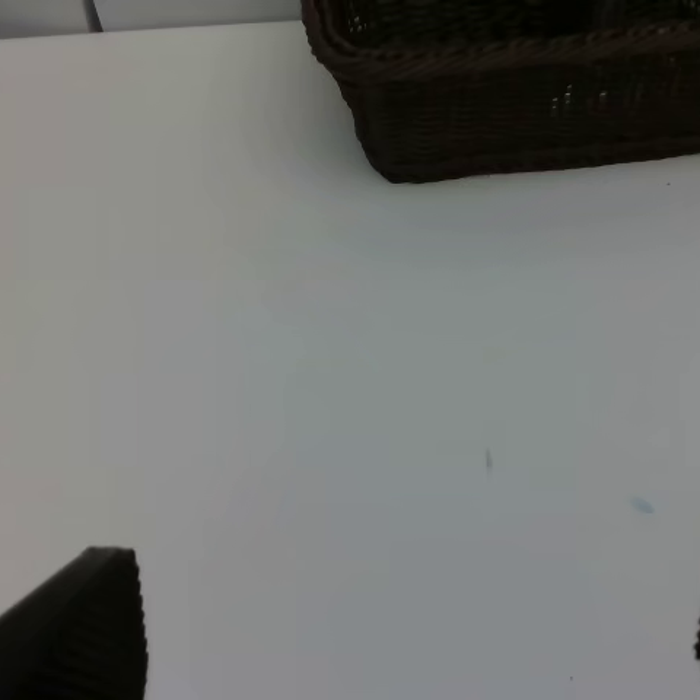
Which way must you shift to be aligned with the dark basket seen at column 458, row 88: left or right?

right

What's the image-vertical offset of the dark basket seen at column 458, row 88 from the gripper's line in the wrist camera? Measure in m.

up by 0.022m

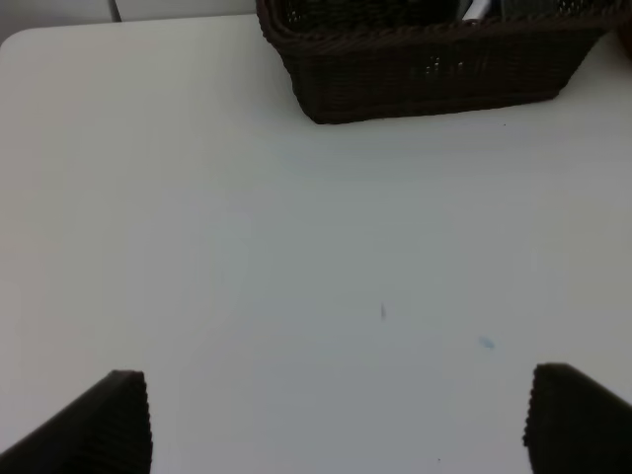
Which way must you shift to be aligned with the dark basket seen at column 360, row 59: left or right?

right

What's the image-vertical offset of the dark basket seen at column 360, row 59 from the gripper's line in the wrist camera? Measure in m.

up by 0.022m

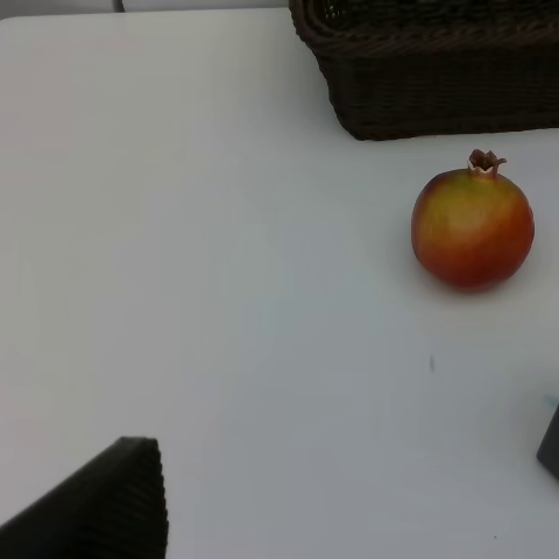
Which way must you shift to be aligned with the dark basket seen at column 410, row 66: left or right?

right

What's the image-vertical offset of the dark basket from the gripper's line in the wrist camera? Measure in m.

up by 0.024m

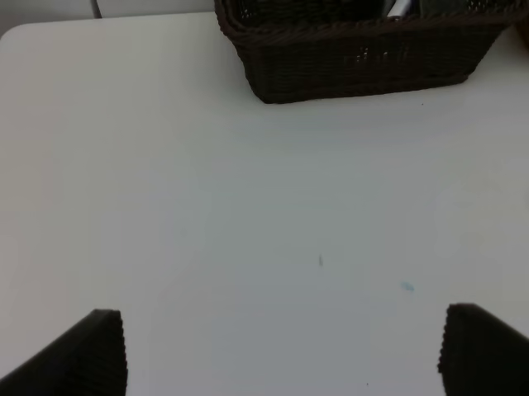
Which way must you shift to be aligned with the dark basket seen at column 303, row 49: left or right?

right

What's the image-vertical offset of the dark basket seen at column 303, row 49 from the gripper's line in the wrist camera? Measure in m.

up by 0.022m

